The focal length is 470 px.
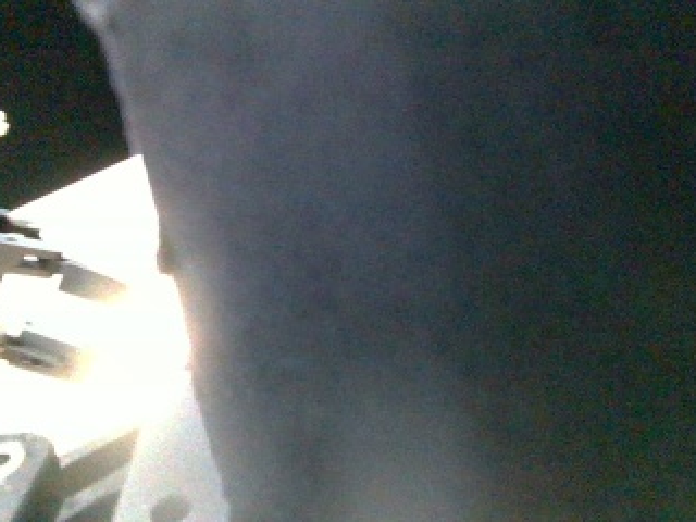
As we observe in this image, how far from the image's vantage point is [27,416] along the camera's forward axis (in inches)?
10.69

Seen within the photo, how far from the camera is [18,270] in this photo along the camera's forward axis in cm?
26.1

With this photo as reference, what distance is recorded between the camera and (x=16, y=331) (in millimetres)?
216

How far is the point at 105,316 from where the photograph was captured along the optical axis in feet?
1.106

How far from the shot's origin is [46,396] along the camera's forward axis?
282 millimetres

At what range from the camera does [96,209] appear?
0.471 m

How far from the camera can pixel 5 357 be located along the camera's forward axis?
220 millimetres

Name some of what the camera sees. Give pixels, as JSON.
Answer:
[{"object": "black book", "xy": [499, 262]}]

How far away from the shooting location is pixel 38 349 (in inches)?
8.75
